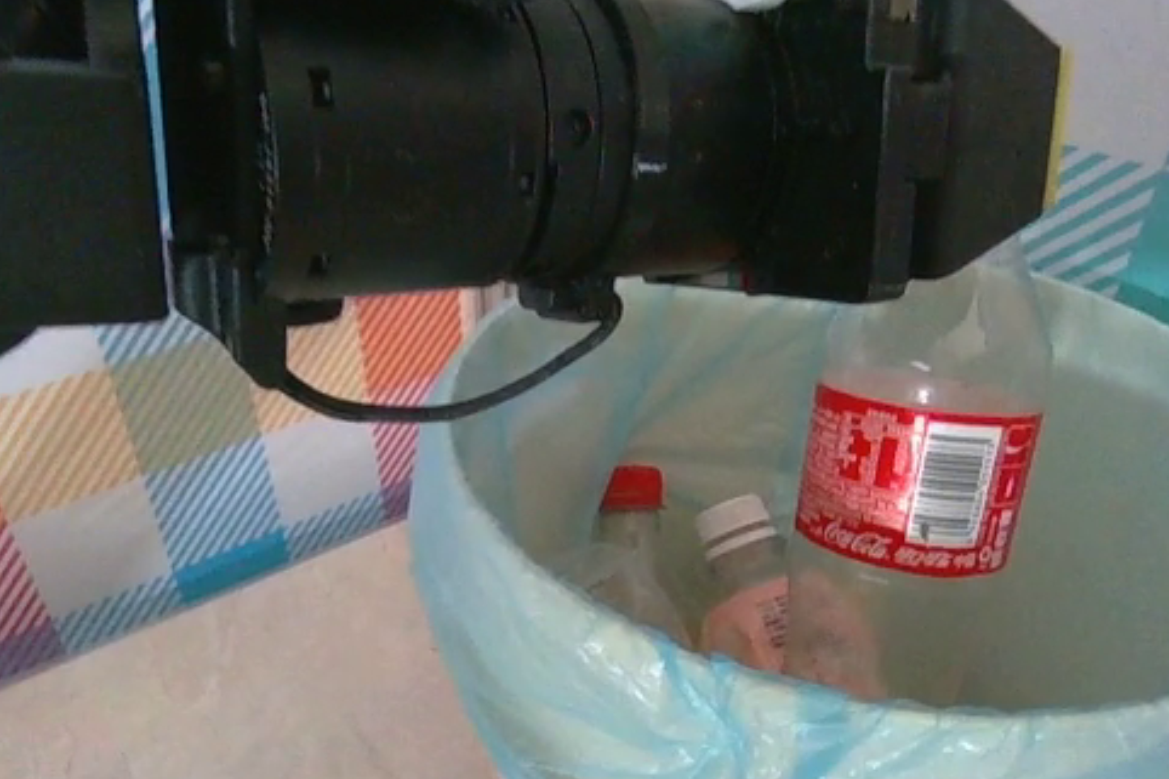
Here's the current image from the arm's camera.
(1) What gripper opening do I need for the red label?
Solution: Approximately 5.8 cm
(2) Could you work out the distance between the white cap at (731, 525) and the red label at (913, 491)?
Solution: Approximately 13.7 cm
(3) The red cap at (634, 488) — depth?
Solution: Approximately 40.6 cm
